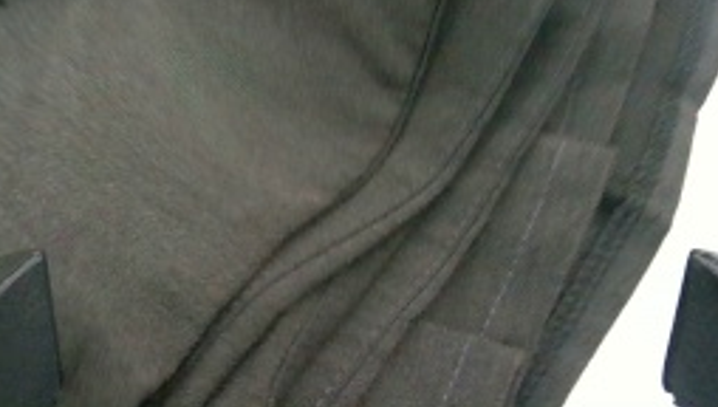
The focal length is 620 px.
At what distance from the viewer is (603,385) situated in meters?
0.131

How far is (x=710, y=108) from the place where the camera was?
185 millimetres

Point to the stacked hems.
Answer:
[383,317]

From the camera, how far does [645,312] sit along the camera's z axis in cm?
14.5

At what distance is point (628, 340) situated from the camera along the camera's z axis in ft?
0.460

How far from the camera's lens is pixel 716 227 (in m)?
0.162

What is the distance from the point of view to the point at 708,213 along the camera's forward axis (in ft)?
0.543

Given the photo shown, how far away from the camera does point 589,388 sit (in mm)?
132
